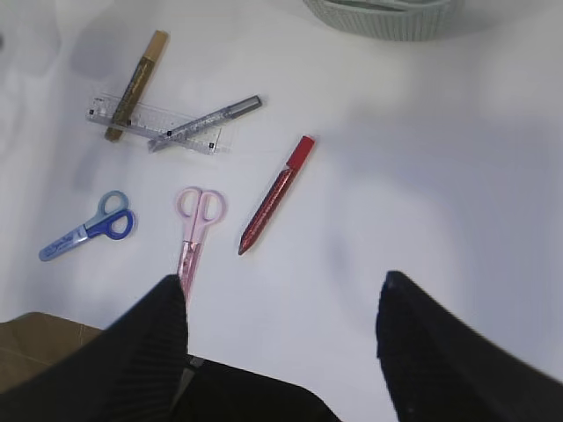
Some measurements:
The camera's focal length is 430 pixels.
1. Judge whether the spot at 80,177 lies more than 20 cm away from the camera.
yes
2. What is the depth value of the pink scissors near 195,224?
The camera is 43.9 cm from the pink scissors near 195,224.
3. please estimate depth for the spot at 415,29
The spot at 415,29 sits about 35.6 cm away.
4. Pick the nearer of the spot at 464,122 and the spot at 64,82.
Going with the spot at 464,122.
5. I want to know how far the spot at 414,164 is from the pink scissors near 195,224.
Approximately 22.0 cm.
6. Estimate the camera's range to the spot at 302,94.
About 42.4 cm from the camera.
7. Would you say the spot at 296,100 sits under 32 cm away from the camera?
no
